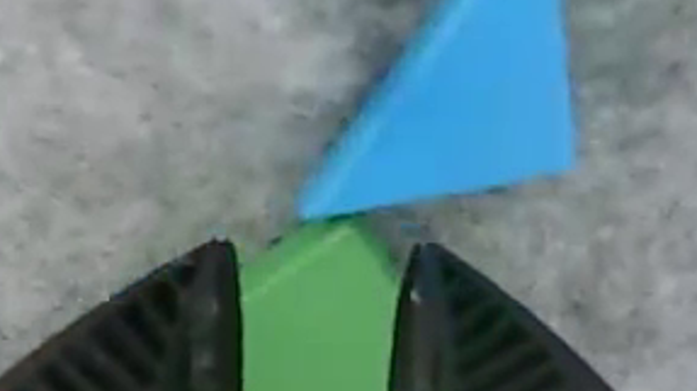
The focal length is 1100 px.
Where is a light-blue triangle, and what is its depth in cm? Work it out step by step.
Location: (474, 112)
Opposite edges: (412, 44), (572, 162)
Size in pixels = sqrt((572 - 412)^2 + (162 - 44)^2) = 199 px
Real size: about 2.5 cm
Depth = focal length * real size / size in pixels = 1100 * 2.5 / 199 = 13.8 cm
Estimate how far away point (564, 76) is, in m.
0.131
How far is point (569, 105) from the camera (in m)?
0.133
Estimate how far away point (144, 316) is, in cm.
11.3
